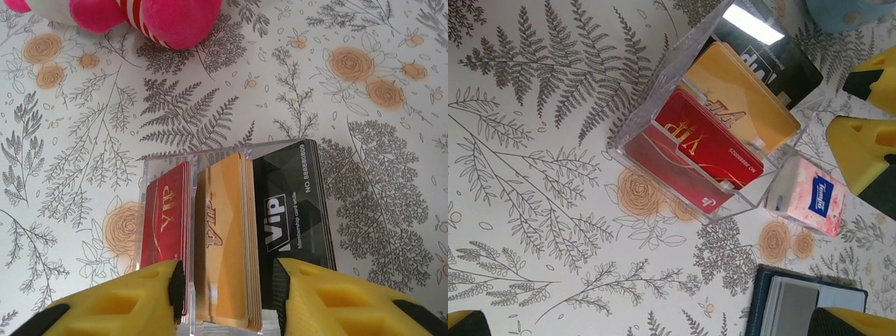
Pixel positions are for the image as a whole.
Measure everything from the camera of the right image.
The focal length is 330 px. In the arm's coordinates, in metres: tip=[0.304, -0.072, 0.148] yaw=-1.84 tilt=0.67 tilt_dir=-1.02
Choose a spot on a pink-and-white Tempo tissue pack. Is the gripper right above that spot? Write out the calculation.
Pink-and-white Tempo tissue pack: at (808, 197)
Where the gripper would land: (547, 262)
Offset right in the picture ~ 0.217 m
Offset up in the picture ~ 0.041 m
Picture right, in the arm's axes = (cos(yaw), sin(yaw)) = (cos(-1.84), sin(-1.84)) = (-0.266, -0.964)
Picture up, in the arm's axes = (-sin(yaw), cos(yaw)) = (0.964, -0.266)
Move = offset right * picture right + offset up * picture up = 0.217 * (-0.266, -0.964) + 0.041 * (0.964, -0.266) = (-0.018, -0.220) m
Goal = tip + move = (0.304, -0.072) + (-0.018, -0.220) = (0.286, -0.292) m
Length of the move = sqrt((-0.018)**2 + (-0.220)**2) = 0.221 m
Lined up (within 0.02 m)? 0.221 >= 0.02, so no
